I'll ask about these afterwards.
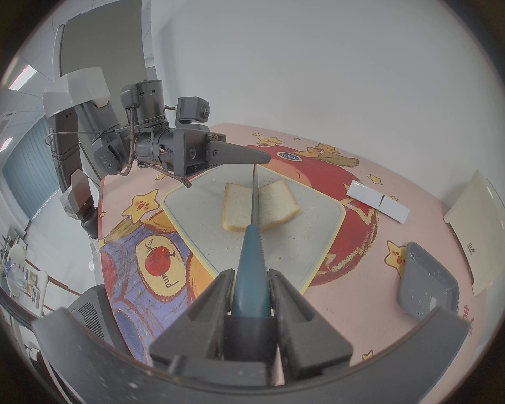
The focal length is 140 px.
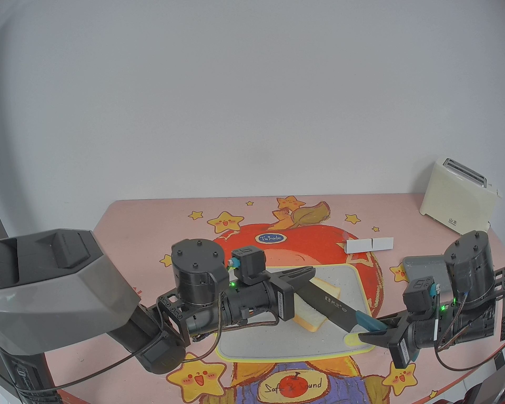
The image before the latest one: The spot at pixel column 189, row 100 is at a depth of 13.5cm.
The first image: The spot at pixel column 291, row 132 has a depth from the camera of 44.9cm.
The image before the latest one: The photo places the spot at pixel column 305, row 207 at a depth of 20.0cm.
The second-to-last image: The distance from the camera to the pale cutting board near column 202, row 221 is 19.0cm.
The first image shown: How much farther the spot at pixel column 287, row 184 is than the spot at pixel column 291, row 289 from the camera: 17.5cm.
